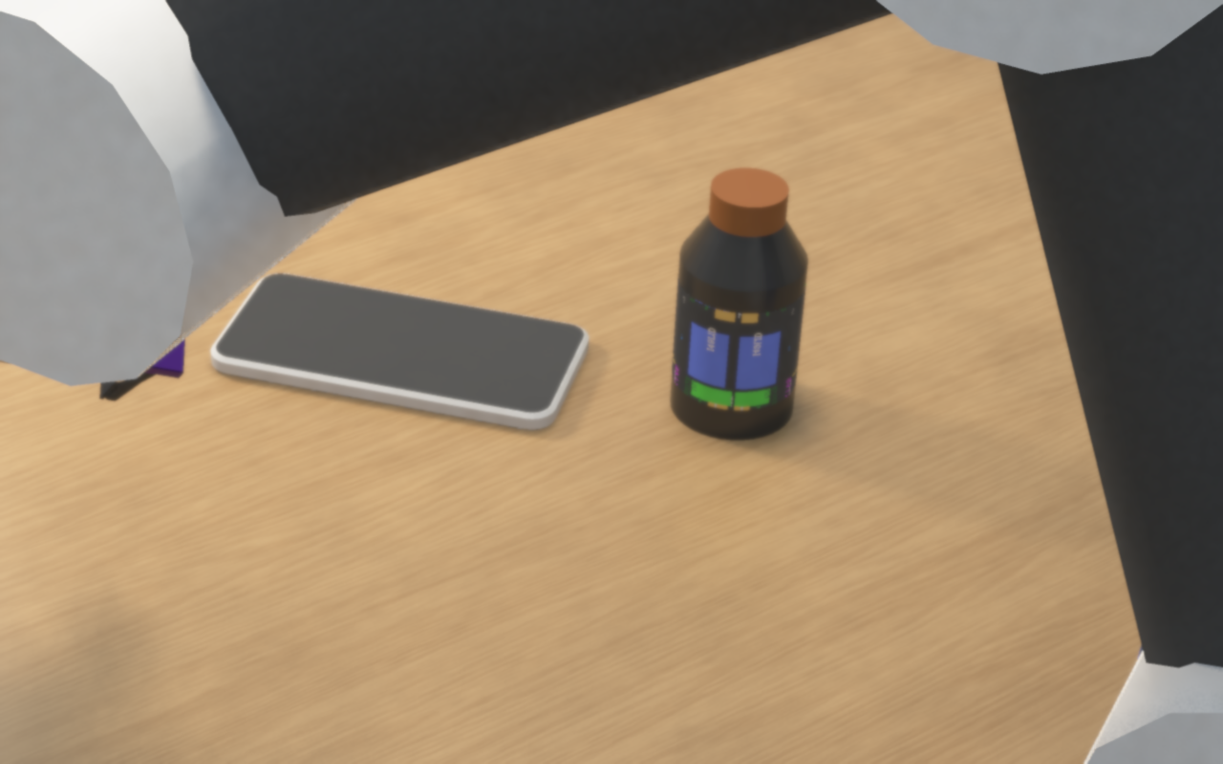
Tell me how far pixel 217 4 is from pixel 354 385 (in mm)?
394

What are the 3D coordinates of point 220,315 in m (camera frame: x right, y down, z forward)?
(-0.165, -0.028, 1.017)

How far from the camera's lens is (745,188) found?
91.9 cm

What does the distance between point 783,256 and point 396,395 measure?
16.6 cm

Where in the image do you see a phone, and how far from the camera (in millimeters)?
[403,350], 986 millimeters

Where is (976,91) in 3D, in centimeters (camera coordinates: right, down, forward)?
(18.3, -14.6, 121.0)

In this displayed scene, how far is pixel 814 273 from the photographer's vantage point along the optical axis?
106.3 centimetres

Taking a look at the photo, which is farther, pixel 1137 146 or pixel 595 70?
pixel 595 70

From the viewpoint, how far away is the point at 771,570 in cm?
89.2

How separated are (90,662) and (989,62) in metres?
0.607

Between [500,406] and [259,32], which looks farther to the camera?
[500,406]

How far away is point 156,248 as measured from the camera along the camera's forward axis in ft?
1.926

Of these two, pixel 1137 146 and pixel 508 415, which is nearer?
pixel 1137 146

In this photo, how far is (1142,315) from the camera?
537mm

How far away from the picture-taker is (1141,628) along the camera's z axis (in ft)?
1.967

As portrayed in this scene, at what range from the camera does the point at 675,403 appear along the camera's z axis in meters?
0.968

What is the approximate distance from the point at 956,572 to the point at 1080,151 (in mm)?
390

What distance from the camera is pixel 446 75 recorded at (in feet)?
1.855
